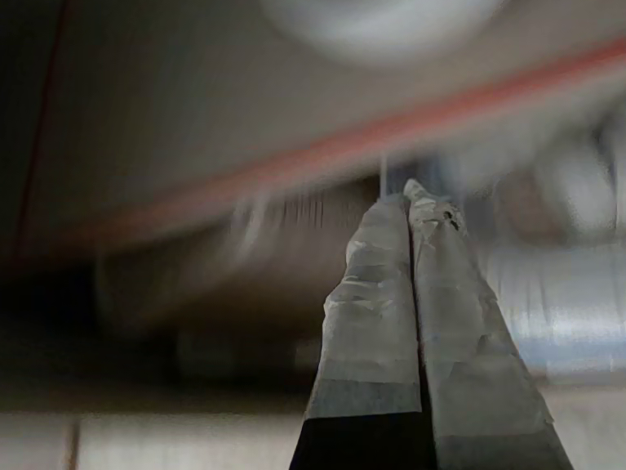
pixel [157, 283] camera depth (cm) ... 46.3
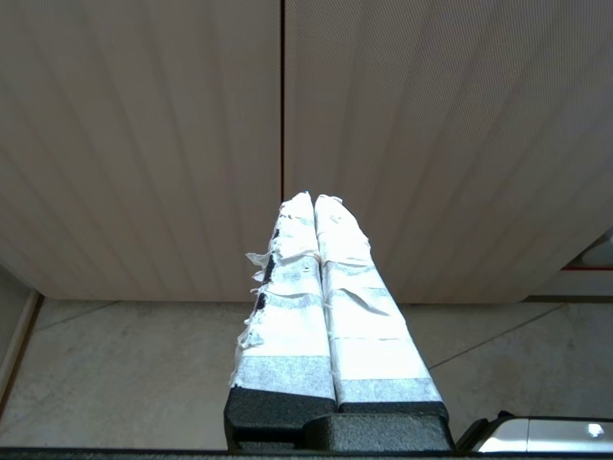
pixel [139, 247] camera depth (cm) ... 56.0
